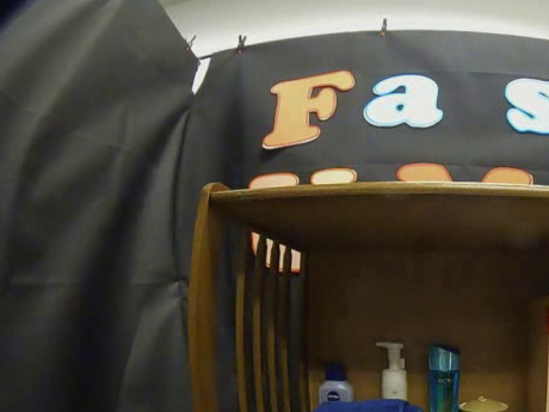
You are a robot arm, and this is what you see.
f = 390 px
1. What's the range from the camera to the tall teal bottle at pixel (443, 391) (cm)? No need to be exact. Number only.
55
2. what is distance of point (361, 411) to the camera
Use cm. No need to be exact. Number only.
50
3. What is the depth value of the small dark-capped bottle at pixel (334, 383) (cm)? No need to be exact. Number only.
65
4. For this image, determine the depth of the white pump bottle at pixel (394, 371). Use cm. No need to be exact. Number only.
62
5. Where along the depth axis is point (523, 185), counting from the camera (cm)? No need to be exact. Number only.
35
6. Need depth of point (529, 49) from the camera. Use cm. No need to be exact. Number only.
114
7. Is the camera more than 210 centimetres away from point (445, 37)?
No.
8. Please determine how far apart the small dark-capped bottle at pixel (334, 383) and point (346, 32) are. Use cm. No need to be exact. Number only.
138
